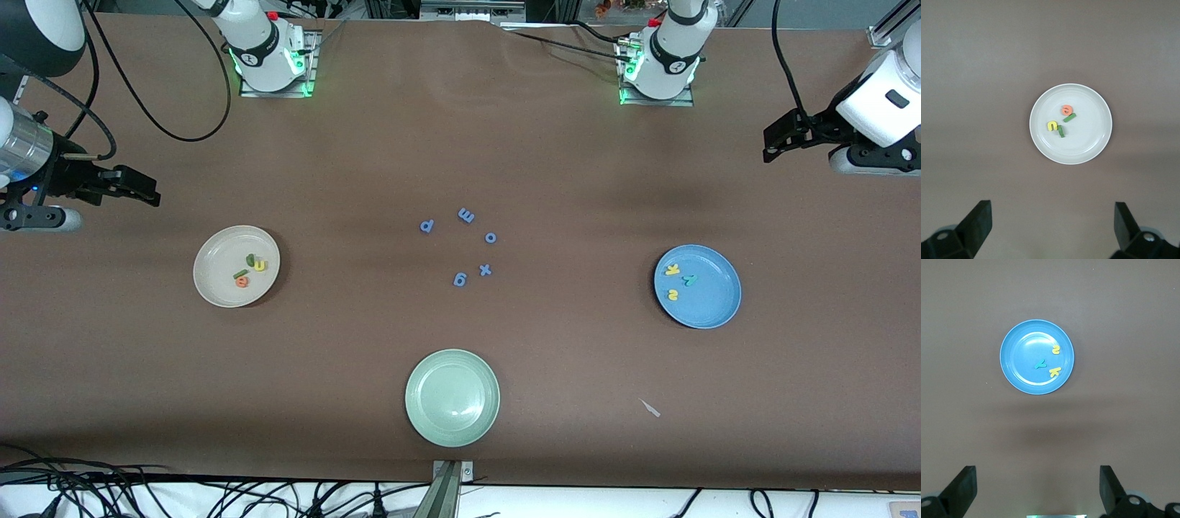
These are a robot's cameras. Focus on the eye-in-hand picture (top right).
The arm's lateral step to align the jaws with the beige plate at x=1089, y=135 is 6.6cm to the right.
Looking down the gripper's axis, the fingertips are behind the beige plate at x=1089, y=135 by 36.5cm.
